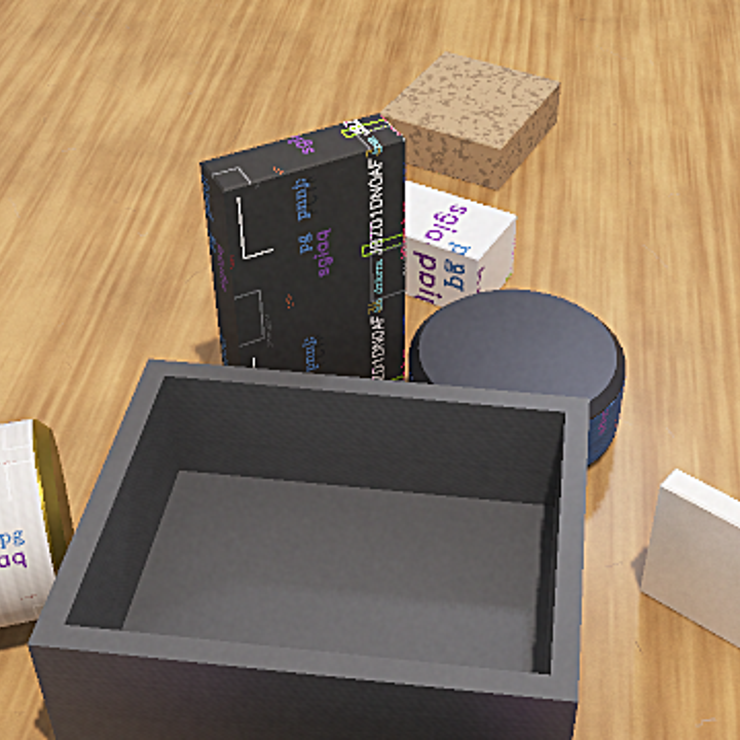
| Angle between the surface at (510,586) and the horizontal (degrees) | 0 |
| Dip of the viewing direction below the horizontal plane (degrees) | 41 |
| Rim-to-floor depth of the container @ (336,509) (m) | 0.048 |
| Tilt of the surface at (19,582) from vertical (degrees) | 10 |
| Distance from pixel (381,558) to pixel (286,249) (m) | 0.115 |
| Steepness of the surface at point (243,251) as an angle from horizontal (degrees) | 90 |
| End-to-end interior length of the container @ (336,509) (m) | 0.141 |
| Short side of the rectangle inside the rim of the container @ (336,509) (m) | 0.110 |
